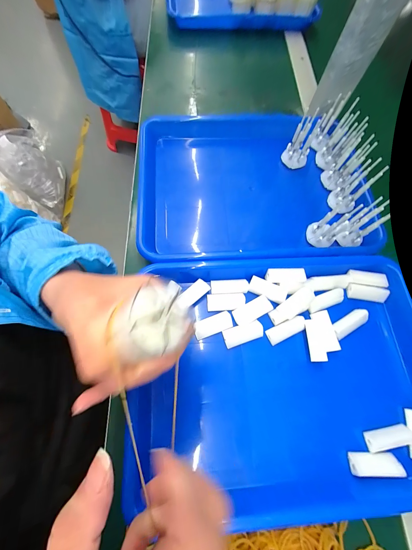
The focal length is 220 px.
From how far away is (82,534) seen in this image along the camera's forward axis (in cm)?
8.7

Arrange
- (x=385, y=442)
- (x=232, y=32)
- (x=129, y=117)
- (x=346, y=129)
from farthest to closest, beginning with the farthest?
(x=129, y=117)
(x=232, y=32)
(x=346, y=129)
(x=385, y=442)

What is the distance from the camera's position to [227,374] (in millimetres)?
252

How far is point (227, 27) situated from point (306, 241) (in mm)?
514

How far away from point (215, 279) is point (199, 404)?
0.141 m

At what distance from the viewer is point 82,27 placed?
79.1cm

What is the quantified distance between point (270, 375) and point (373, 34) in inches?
17.11

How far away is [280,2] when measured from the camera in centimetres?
47.3

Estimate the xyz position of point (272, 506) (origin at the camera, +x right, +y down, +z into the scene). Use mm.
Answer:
(59, 204, 198)

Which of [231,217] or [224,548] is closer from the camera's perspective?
[224,548]

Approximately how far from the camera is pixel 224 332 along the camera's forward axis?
263mm

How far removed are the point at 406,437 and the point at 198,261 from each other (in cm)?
28.5

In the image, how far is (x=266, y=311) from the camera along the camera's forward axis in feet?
0.868

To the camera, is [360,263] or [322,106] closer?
[360,263]

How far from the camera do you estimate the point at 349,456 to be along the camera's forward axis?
0.753 ft

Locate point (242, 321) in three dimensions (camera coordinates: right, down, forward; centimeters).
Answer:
(4.4, 5.5, 26.6)

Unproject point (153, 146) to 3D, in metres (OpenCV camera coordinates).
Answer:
(-0.086, -0.210, 0.367)

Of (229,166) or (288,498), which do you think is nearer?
(288,498)

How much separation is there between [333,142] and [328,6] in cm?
38.0

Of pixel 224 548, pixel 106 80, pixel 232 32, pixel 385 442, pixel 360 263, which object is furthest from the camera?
pixel 106 80

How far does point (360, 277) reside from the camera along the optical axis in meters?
0.283

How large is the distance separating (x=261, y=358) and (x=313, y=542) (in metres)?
0.156

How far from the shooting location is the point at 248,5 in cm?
48.2
